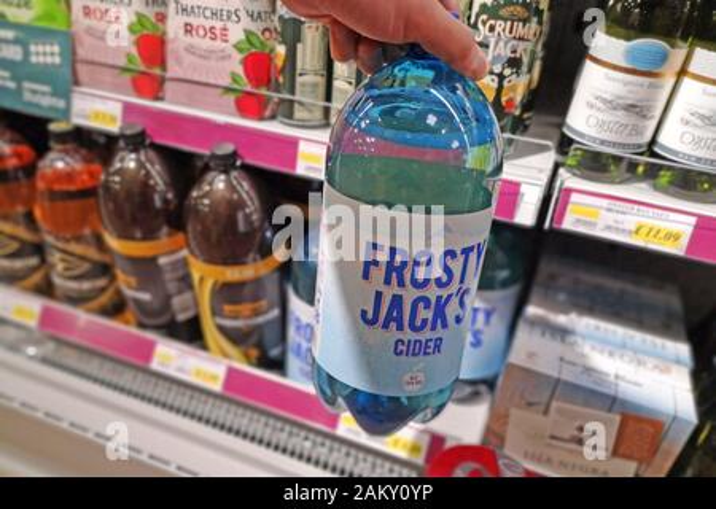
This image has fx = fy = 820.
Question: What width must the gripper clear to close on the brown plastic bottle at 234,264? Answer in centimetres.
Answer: Approximately 10.2cm

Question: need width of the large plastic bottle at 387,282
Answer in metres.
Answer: Approximately 0.137m

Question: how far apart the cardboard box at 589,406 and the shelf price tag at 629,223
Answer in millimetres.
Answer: Approximately 220mm

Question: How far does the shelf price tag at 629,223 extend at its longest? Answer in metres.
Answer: Approximately 0.122m

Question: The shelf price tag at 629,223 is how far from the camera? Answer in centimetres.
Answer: Approximately 79.3cm

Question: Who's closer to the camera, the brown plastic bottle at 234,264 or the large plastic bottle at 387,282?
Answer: The large plastic bottle

